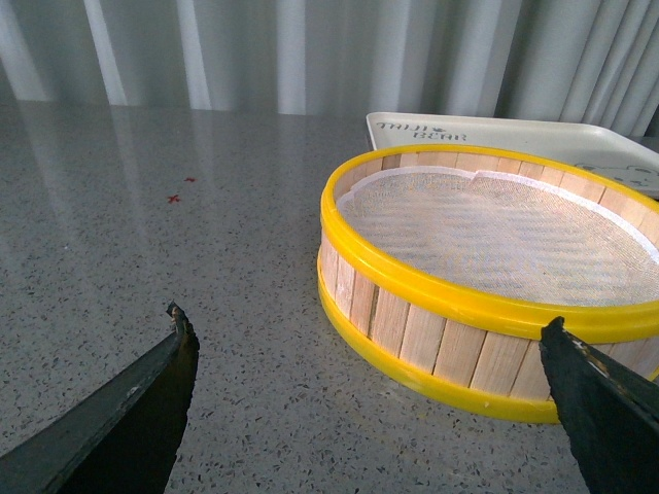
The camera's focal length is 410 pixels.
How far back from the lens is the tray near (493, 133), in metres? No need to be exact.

0.66

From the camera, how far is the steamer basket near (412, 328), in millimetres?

198

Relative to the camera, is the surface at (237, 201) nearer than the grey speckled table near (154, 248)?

no

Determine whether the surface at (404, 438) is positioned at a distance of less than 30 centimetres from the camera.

yes

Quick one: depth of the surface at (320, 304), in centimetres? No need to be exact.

27

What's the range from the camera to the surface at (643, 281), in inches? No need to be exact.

10

